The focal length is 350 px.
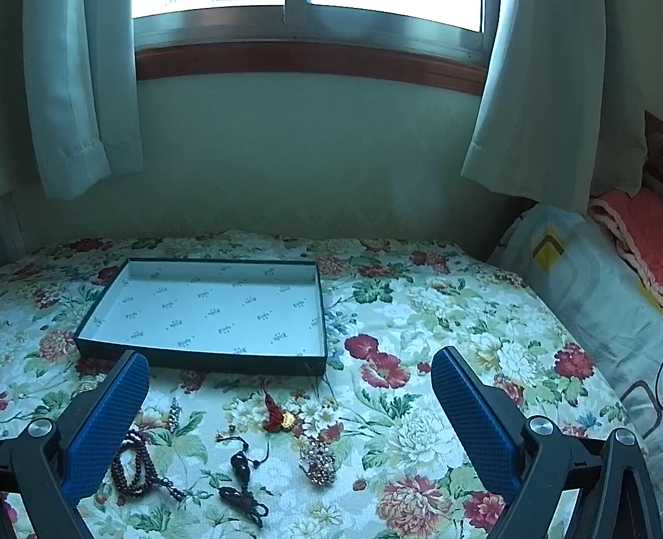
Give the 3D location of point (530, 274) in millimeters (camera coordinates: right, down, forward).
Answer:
(448, 14, 691)

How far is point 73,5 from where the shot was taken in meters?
0.339

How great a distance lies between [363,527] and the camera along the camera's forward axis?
0.250 metres

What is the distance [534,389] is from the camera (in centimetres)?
39.3

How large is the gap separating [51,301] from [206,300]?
0.935 ft

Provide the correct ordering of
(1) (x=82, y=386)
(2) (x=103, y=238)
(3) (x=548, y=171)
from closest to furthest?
(1) (x=82, y=386) → (3) (x=548, y=171) → (2) (x=103, y=238)

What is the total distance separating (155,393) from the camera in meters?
0.350

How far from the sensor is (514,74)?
503 mm

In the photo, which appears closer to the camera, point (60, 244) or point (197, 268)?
point (197, 268)

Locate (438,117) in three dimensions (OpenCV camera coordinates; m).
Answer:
(0.251, -0.340, 0.715)

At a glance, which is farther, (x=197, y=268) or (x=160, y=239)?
(x=160, y=239)

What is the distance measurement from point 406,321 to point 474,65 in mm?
615

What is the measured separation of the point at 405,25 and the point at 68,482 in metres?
0.936

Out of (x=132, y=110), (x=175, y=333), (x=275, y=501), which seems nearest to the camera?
(x=275, y=501)

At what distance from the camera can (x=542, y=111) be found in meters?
0.553

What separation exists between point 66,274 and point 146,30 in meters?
0.610

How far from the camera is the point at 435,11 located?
0.682 meters

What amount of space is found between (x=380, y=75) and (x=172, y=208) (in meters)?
0.548

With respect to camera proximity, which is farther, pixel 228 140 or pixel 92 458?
pixel 228 140

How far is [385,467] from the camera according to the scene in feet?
1.005

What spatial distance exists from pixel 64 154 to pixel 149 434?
477 millimetres

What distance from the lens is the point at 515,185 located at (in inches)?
25.14

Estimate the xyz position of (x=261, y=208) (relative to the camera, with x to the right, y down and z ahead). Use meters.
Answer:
(-0.156, -0.138, 0.768)
